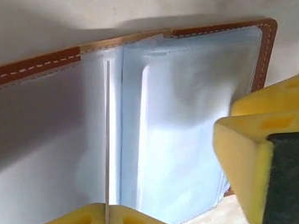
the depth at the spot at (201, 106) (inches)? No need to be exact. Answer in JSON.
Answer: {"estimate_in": 6}
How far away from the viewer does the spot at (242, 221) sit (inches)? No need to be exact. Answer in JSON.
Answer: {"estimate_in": 9}
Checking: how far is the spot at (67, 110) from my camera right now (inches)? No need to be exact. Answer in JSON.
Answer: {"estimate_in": 5}
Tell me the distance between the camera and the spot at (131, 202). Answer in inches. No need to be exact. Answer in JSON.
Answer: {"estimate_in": 6}
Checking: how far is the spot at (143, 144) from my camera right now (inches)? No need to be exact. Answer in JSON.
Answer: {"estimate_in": 5}
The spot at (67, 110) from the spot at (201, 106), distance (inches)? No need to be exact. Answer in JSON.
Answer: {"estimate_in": 2}
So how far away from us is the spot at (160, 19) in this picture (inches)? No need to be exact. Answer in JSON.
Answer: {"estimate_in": 5}
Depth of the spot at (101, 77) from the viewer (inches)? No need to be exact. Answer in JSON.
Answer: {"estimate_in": 5}
